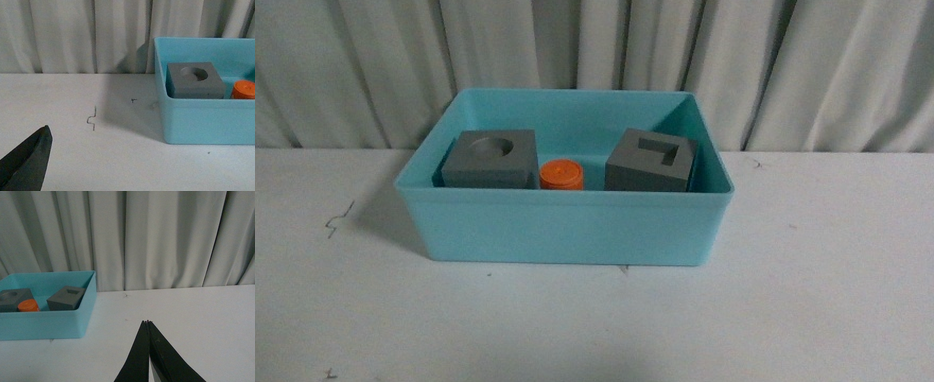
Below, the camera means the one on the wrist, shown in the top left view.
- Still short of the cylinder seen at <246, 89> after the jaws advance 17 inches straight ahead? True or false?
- false
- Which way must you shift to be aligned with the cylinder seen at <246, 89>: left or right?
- Easy: right.
